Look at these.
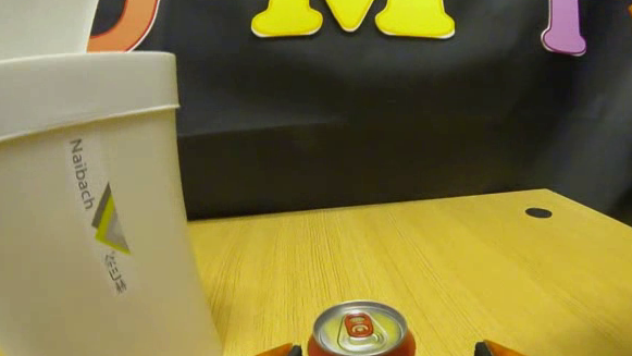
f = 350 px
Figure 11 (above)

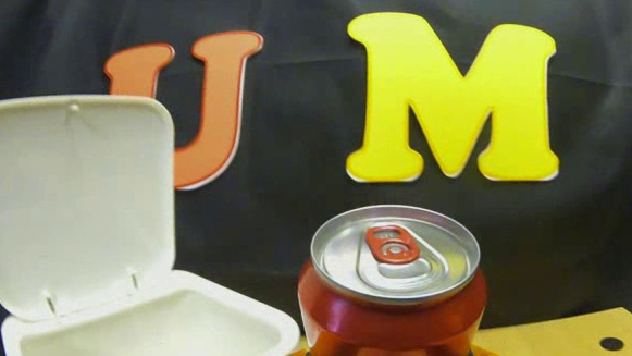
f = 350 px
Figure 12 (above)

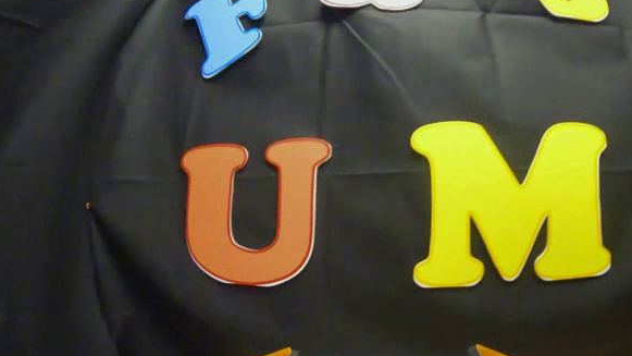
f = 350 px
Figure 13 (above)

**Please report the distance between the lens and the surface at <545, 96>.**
About 0.497 m.

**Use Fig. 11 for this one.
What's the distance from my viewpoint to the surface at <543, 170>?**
About 0.633 m.

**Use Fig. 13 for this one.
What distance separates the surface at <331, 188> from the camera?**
About 0.574 m.

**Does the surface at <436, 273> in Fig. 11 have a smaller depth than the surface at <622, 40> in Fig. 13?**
Yes.

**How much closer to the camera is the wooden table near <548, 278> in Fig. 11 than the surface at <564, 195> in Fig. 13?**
0.121 m.

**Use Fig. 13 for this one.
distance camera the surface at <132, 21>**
About 0.801 m.

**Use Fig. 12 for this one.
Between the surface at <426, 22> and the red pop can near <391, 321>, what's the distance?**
About 0.538 m.

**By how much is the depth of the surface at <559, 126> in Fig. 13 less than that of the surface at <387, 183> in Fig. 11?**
0.148 m.

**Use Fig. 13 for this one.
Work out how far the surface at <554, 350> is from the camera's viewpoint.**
About 0.414 m.

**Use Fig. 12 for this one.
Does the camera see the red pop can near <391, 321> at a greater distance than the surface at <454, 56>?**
No.

